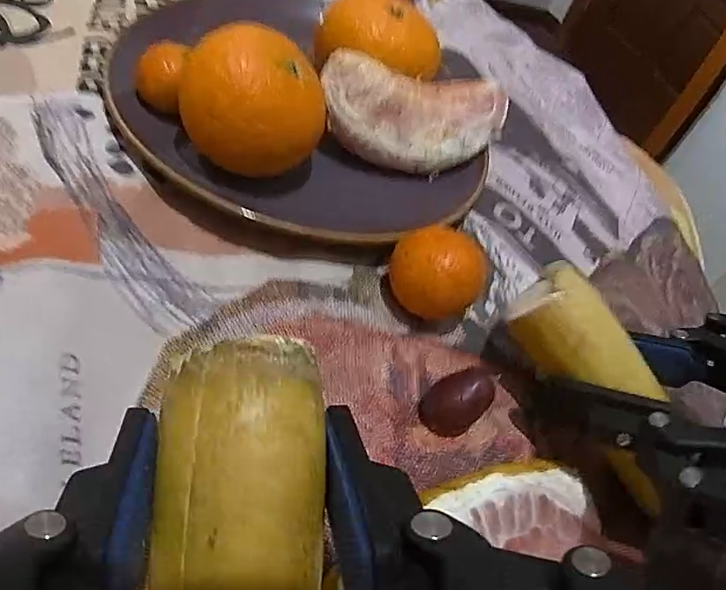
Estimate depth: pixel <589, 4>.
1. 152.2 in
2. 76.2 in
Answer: 2. 76.2 in
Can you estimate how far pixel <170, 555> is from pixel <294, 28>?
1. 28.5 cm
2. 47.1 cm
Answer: 1. 28.5 cm
